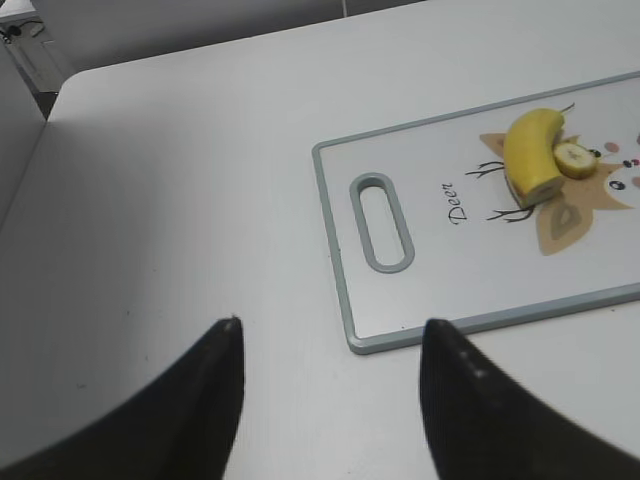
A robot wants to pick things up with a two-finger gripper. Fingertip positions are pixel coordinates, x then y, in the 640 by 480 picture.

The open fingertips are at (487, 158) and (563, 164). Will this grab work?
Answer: Yes

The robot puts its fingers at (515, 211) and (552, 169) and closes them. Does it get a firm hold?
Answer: No

